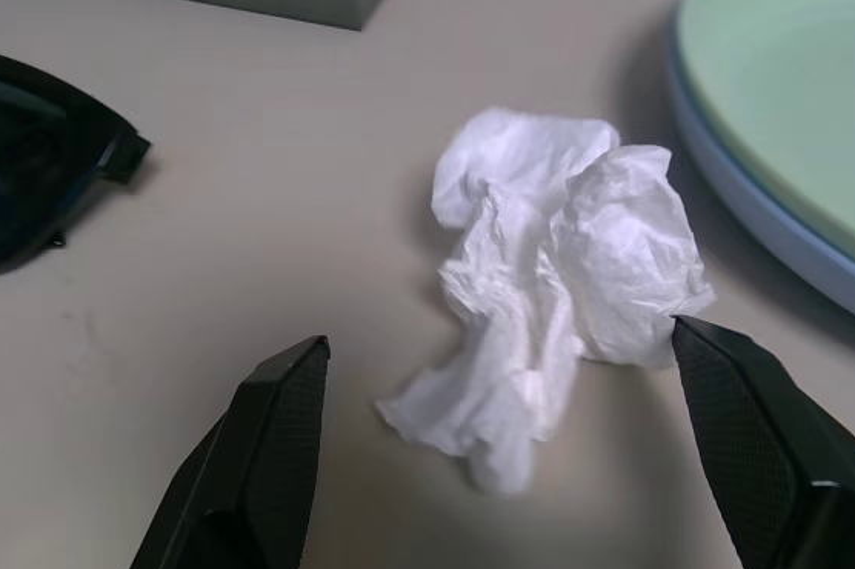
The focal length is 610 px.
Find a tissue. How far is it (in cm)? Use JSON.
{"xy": [574, 263], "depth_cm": 12.3}
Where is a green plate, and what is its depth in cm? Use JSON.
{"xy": [817, 49], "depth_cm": 21.3}
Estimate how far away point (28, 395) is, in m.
0.13
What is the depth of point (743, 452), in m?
0.09
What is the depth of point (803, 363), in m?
0.14
